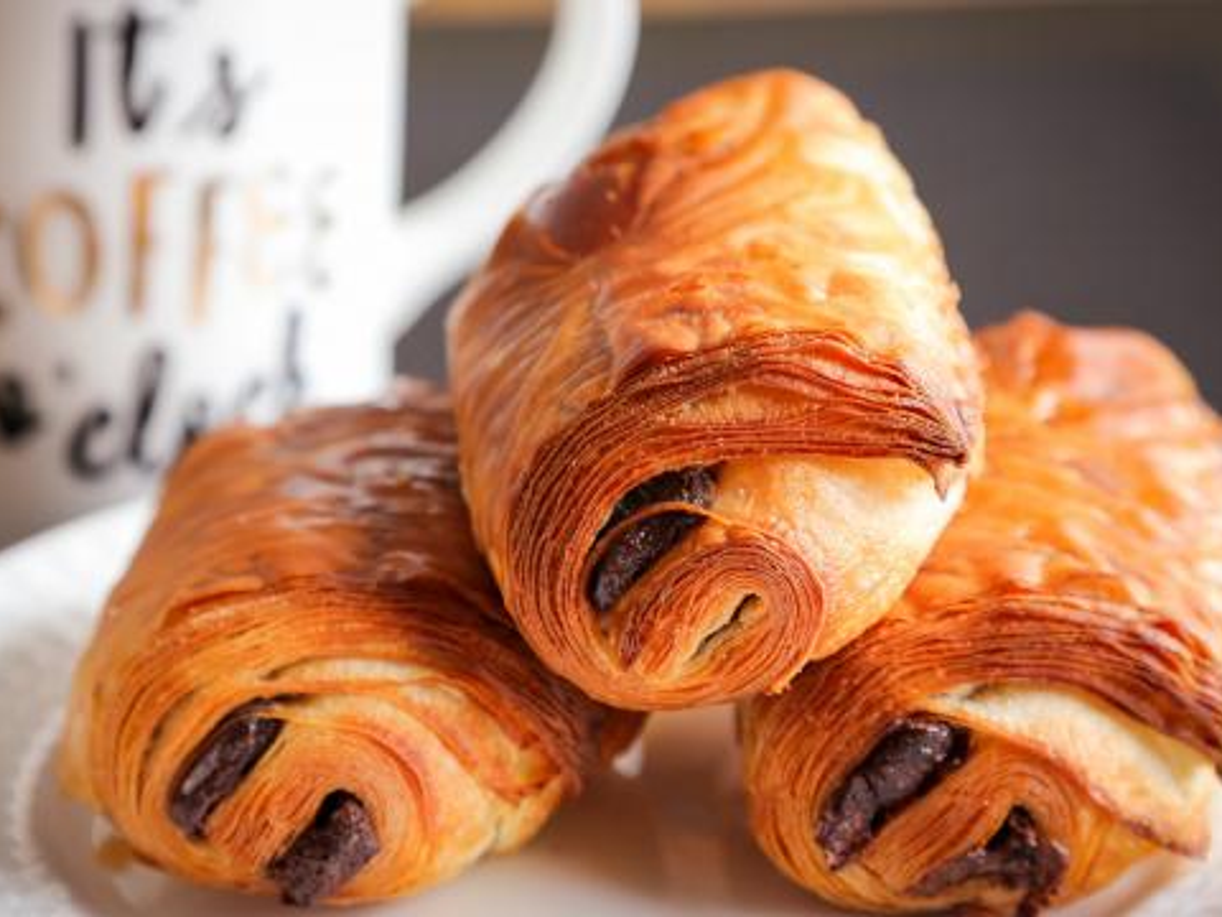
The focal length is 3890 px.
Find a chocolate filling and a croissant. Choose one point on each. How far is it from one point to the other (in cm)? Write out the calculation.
Chocolate filling: pixel (887, 783), depth ~ 48.5 cm
Croissant: pixel (714, 398), depth ~ 46.1 cm
Gap in the image plane ~ 5.3 cm
Depth gap = 48.5 - 46.1 = 2.4 cm
Distance = sqrt(gap in the image plane**2 + depth gap**2) = sqrt(5.3**2 + 2.4**2) = 5.8 cm
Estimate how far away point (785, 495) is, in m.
0.463
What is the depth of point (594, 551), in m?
0.468
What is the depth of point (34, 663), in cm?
55.5
